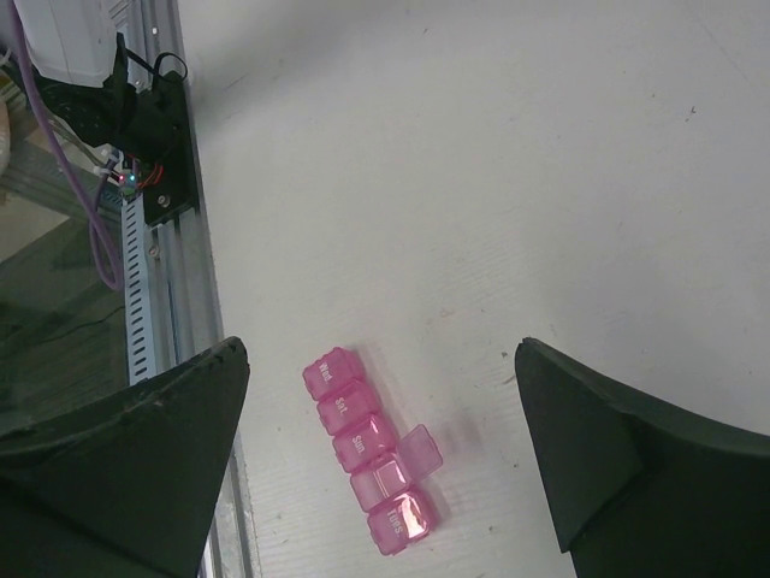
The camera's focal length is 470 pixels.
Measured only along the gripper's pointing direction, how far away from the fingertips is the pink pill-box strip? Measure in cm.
2.8 centimetres
